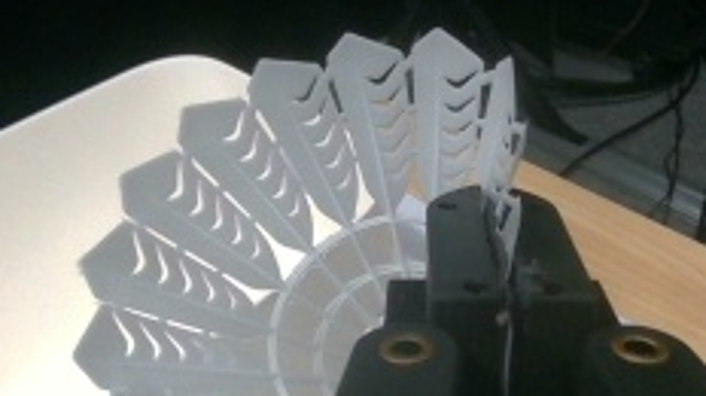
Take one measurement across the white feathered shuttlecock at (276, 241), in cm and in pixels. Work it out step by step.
Actual size ≈ 10.9 cm
Edge pixels: (110, 395), (477, 57)
Size in the image = √((477 - 110)² + (395 - 57)²) = 499 px
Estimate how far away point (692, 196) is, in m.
1.327
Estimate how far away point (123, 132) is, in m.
0.352
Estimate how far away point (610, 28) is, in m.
1.533
